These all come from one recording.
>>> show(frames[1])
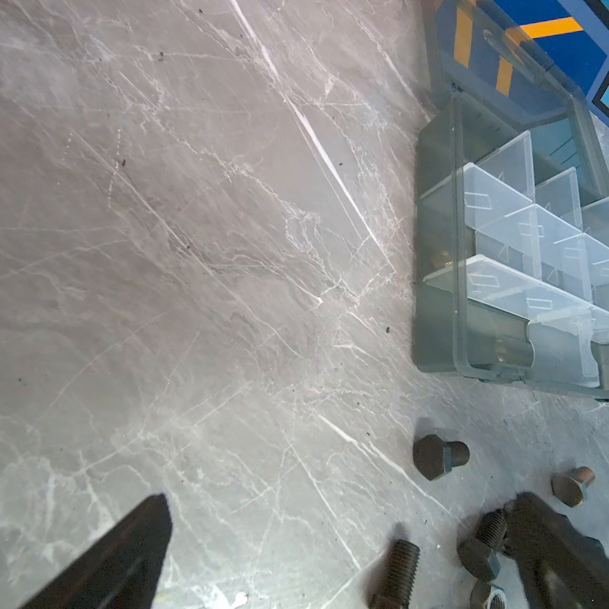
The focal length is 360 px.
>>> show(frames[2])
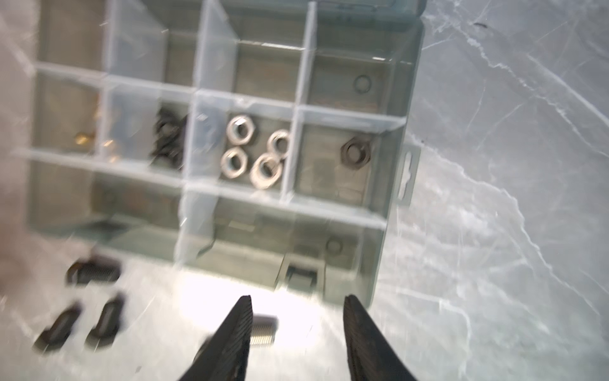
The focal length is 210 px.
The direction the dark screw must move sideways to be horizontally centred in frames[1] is left.
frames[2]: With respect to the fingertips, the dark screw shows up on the left side of the frame.
